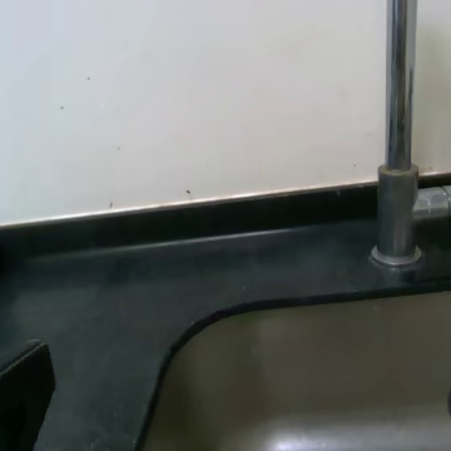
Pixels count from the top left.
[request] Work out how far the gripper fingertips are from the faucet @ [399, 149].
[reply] 328 millimetres
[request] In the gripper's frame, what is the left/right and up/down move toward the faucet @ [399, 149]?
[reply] right: 130 millimetres, down: 37 millimetres
